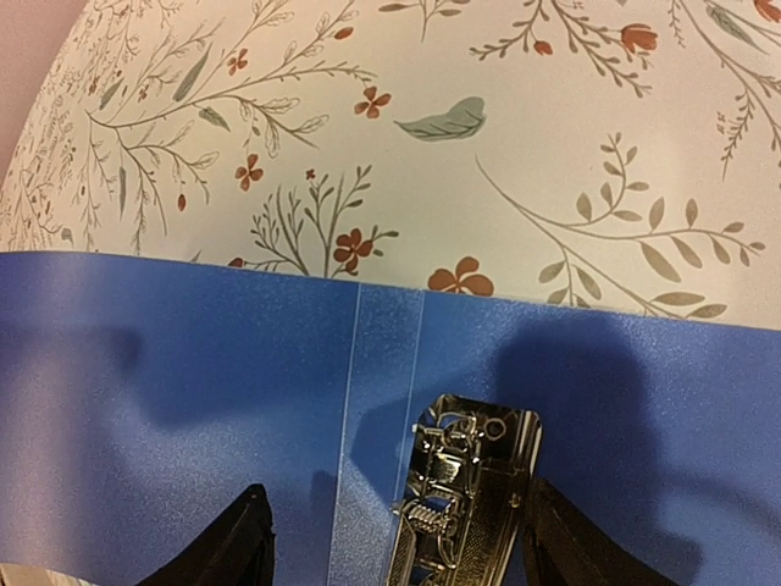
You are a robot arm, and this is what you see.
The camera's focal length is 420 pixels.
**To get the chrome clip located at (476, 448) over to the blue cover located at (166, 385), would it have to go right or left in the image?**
left

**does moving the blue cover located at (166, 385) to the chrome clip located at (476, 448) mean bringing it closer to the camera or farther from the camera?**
closer

